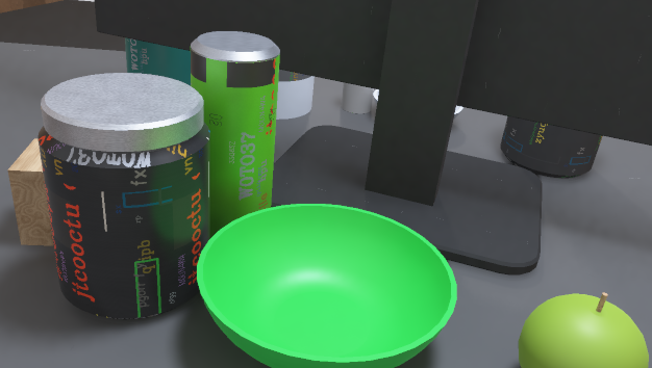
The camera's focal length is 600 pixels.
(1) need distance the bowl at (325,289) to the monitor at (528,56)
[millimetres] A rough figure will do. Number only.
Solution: 216
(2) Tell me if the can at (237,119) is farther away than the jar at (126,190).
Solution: yes
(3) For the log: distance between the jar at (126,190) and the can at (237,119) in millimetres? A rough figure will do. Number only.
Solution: 90
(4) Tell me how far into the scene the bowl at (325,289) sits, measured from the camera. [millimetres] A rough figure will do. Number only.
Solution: 366
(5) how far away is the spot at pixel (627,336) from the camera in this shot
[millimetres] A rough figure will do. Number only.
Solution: 277
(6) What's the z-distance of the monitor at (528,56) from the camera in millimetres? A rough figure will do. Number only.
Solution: 416
